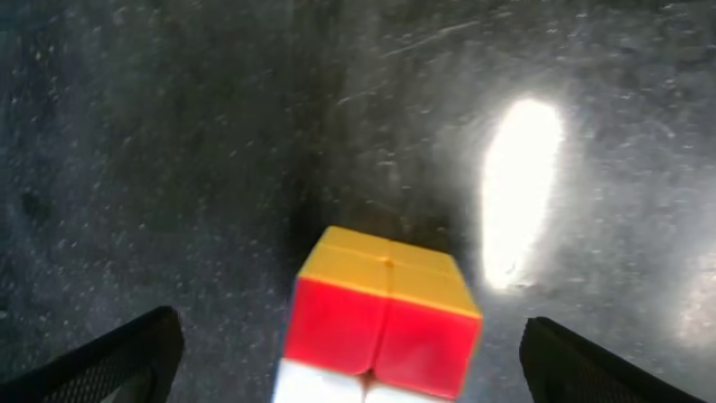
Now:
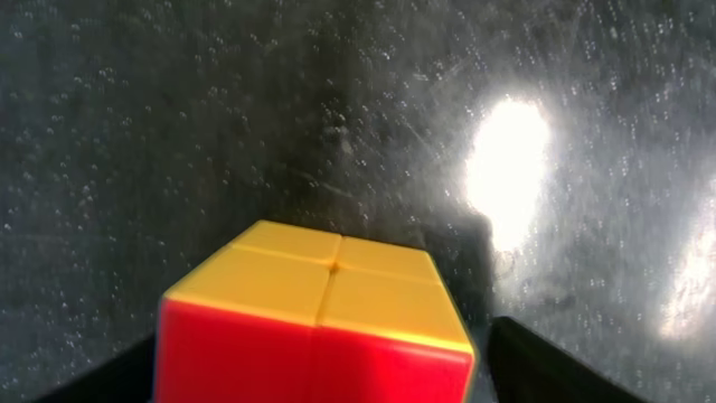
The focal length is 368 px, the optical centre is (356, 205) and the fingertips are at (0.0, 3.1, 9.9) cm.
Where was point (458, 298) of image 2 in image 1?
[471, 288]
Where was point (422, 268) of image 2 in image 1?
[446, 265]
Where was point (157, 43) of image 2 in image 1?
[258, 98]
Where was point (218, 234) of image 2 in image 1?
[296, 236]
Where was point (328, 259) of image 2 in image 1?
[384, 256]
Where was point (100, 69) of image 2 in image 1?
[216, 116]
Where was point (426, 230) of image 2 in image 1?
[449, 238]
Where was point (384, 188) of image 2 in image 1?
[420, 206]
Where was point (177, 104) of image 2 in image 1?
[271, 142]
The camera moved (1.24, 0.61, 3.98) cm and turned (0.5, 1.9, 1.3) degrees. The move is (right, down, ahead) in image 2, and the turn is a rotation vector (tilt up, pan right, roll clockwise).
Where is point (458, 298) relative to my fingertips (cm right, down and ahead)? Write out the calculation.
Match in image 1: (471, 288)
Lens distortion: small
Without the rotation = (471, 288) rotated by (-0.5, -1.9, -1.3) degrees = (460, 288)
Parallax in y = 288 - 298 = -10 px
Pixels from centre = 288 - 205 = 83 px
Depth = (focal length · move down - pixels from centre · move ahead) / parallax = (368 · 0.61 - 83 · 3.98) / (-10) = (224.48 - 330.34) / (-10) = -105.86 / (-10) = 10.6 cm
Right of the camera = (x - centre x) · depth / focal length = (458 - 356) · 10.6 / 368 = 2.9 cm
Down from the camera = (y - centre y) · depth / focal length = (298 - 205) · 10.6 / 368 = 2.7 cm
Offset = (right, down, depth) - fingertips = (2.9, 2.7, 10.6) - (0.0, 3.1, 9.9) = (2.9, -0.4, 0.7) cm
Would closing now pinch that exact spot? maybe
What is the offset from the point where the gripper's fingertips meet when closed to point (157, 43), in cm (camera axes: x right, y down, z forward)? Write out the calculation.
Match in image 1: (258, 98)
Lens distortion: small
Without the rotation = (258, 98) rotated by (-0.5, -1.9, -1.3) degrees = (243, 103)
Parallax in x = 243 - 157 = 86 px
Pixels from centre = 243 - 356 = -113 px
Depth = (focal length · move right - pixels from centre · move ahead) / parallax = (368 · 1.24 - (-113) · 3.98) / 86 = (456.32 - (-449.74)) / 86 = 906.06 / 86 = 10.5 cm
Right of the camera = (x - centre x) · depth / focal length = (157 - 356) · 10.5 / 368 = -5.7 cm
Down from the camera = (y - centre y) · depth / focal length = (43 - 205) · 10.5 / 368 = -4.6 cm
Offset = (right, down, depth) - fingertips = (-5.7, -4.6, 10.5) - (0.0, 3.1, 9.9) = (-5.7, -7.7, 0.6) cm
Would closing now pinch that exact spot? no
